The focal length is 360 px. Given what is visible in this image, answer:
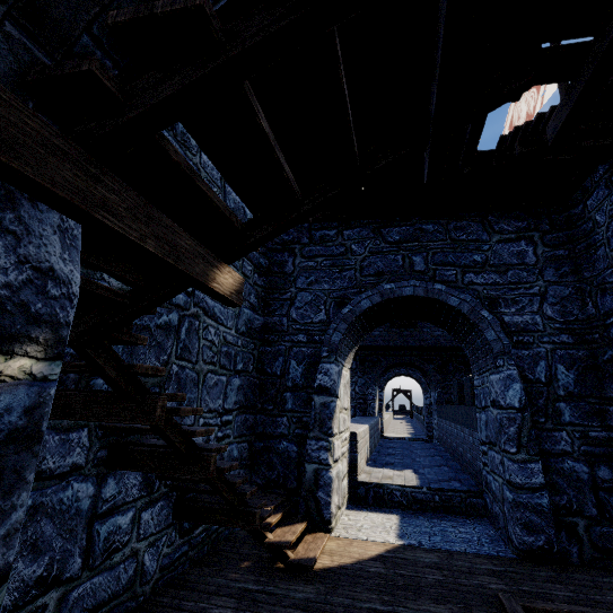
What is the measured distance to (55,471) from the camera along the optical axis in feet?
10.2

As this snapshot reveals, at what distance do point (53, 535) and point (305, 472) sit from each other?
13.1 ft

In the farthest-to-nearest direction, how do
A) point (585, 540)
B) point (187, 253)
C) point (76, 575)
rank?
point (585, 540) > point (76, 575) > point (187, 253)

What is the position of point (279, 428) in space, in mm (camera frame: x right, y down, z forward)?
(-497, 2252, 6917)

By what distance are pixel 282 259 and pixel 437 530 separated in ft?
19.4

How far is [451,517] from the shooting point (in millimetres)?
7396

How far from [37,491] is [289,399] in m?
4.42

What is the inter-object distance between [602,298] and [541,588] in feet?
13.9

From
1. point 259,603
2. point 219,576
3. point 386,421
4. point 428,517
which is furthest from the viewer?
point 386,421

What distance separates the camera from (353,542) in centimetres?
597

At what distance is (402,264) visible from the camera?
7.10 m

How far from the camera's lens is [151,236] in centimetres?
151

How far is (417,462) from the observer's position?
36.9ft

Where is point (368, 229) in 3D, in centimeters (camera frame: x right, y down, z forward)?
(131, -163, 747)

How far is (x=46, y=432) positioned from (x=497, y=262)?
6997 millimetres

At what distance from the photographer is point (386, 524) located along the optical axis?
690 centimetres

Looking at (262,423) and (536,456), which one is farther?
(262,423)

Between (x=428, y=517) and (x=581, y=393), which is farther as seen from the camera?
(x=428, y=517)

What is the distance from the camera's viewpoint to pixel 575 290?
6.15 m

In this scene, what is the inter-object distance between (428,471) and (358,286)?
5822mm

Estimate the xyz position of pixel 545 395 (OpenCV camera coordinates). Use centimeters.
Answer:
(398, 146, 597)

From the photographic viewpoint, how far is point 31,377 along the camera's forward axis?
1212 mm

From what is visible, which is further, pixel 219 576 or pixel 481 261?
pixel 481 261
